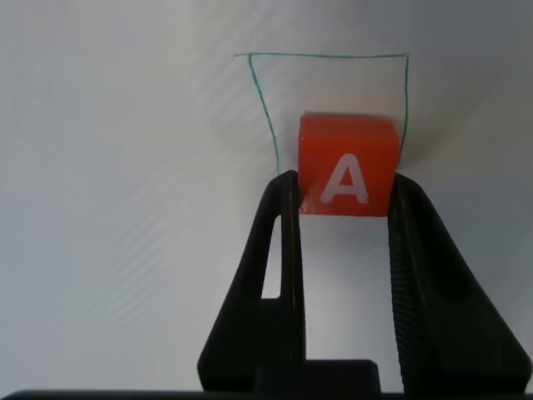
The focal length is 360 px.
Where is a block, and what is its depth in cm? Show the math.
Position in the image: (350, 145)
Edge pixels: (348, 116), (348, 215)
Span in the image = 215 − 116 = 99 px
Physical span ≈ 3.2 cm
Distance = focal length × physical span ÷ span in the image = 360 × 3.2 ÷ 99 = 11.6 cm
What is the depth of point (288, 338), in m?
0.073
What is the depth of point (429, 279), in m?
0.083
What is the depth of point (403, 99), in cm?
11.5
